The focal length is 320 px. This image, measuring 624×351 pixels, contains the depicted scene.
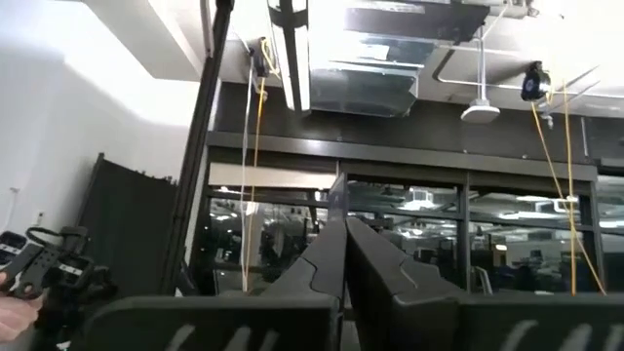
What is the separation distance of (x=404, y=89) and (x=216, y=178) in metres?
2.536

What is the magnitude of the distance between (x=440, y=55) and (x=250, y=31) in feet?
6.590

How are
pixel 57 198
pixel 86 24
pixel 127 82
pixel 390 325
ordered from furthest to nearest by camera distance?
pixel 127 82 > pixel 86 24 > pixel 57 198 > pixel 390 325

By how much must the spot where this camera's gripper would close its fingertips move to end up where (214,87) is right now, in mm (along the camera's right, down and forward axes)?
(-303, -264, 767)

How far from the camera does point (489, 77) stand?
3.573m

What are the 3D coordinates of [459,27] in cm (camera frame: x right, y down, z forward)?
(101.0, -106.0, 224.4)

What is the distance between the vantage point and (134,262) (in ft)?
10.029

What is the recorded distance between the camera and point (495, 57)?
3.226m

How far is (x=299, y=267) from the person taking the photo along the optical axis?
69 mm

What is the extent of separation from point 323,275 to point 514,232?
4656mm

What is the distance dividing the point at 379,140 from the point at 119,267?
3198 mm

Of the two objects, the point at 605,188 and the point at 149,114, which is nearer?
the point at 149,114

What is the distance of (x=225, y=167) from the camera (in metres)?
4.122

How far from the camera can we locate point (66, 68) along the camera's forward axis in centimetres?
283.3

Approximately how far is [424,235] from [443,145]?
118.6cm

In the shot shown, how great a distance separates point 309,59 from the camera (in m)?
2.105

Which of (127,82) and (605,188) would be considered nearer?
(127,82)

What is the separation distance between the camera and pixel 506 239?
3927mm

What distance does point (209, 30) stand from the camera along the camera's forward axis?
0.856 meters

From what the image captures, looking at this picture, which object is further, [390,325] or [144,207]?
[144,207]

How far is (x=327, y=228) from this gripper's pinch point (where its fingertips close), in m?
0.017

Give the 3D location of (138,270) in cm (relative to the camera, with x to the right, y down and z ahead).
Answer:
(-177.5, 93.7, 308.2)

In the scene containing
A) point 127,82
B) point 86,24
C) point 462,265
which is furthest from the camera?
point 462,265

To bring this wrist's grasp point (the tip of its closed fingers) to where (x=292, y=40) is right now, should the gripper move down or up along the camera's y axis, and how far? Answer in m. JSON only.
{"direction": "up", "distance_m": 0.825}

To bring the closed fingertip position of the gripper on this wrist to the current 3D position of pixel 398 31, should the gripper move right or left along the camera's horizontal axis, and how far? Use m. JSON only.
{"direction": "right", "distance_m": 0.590}

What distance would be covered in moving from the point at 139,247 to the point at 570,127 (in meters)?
5.444

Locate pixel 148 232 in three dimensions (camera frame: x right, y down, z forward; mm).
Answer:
(-1775, 595, 3266)
